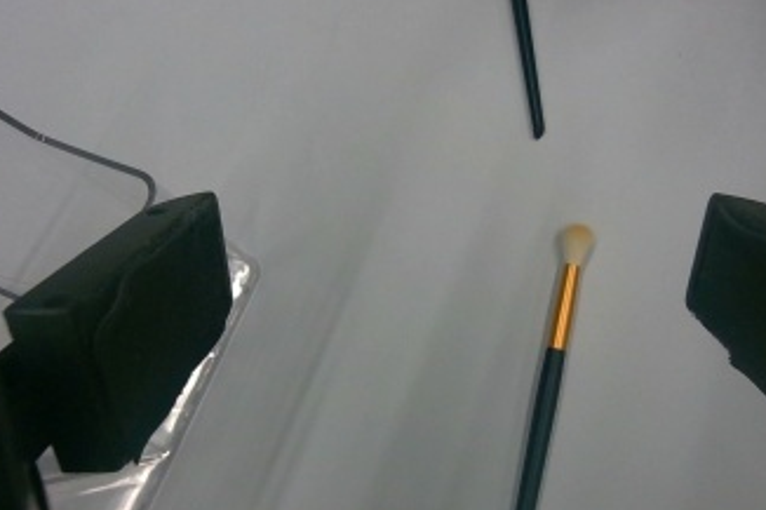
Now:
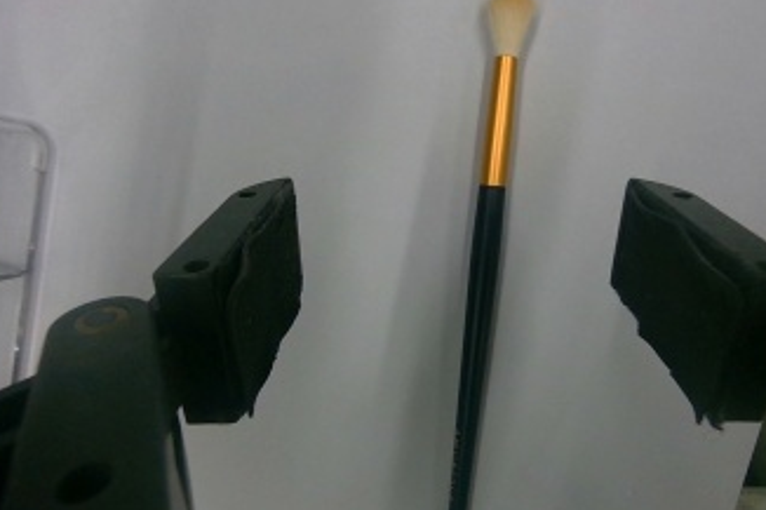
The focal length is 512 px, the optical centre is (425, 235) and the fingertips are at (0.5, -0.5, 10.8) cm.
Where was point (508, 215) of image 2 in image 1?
[567, 372]
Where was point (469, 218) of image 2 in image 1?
[536, 372]
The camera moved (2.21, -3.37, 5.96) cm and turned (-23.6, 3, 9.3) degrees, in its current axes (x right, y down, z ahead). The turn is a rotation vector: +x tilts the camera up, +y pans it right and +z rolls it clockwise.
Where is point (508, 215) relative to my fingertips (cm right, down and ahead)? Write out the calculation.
In image 1: (567, 372)
Lens distortion: small
With the camera's turn undone = (567, 372) rotated by (23.6, -3, -9.3) degrees = (539, 136)
Parallax in y = 136 - 215 = -79 px
Pixels from centre = 136 - 235 = -99 px
Depth = (focal length × move down - pixels from centre × move ahead) / parallax = (512 × (-3.37) - (-99) × 5.96) / (-79) = (-1725.44 - (-590.04)) / (-79) = -1135.4 / (-79) = 14.4 cm
Right of the camera = (x - centre x) × depth / focal length = (508 - 425) × 14.4 / 512 = 2.3 cm
Down from the camera = (y - centre y) × depth / focal length = (215 - 235) × 14.4 / 512 = -0.6 cm
From the fingertips = (right, down, depth) - fingertips = (2.3, -0.6, 14.4) - (0.5, -0.5, 10.8) = (1.8, -0.1, 3.6) cm
Between the fingers? no
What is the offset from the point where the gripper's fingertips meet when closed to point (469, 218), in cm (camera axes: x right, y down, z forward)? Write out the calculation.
In image 1: (536, 372)
Lens distortion: small
With the camera's turn undone = (536, 372) rotated by (23.6, -3, -9.3) degrees = (509, 141)
Parallax in y = 141 - 218 = -77 px
Pixels from centre = 141 - 235 = -94 px
Depth = (focal length × move down - pixels from centre × move ahead) / parallax = (512 × (-3.37) - (-94) × 5.96) / (-77) = (-1725.44 - (-560.24)) / (-77) = -1165.2 / (-77) = 15.1 cm
Right of the camera = (x - centre x) × depth / focal length = (469 - 425) × 15.1 / 512 = 1.3 cm
Down from the camera = (y - centre y) × depth / focal length = (218 - 235) × 15.1 / 512 = -0.5 cm
From the fingertips = (right, down, depth) - fingertips = (1.3, -0.5, 15.1) - (0.5, -0.5, 10.8) = (0.8, 0.0, 4.3) cm
Between the fingers? no
